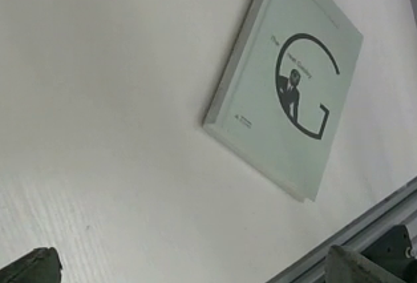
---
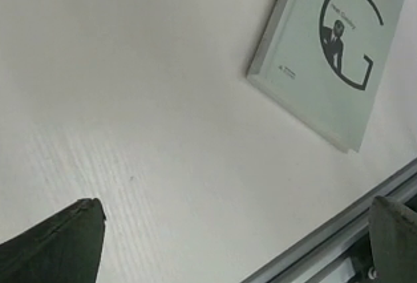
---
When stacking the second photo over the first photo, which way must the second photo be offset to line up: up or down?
down
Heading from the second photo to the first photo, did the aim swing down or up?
up
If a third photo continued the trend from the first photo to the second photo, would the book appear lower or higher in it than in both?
higher
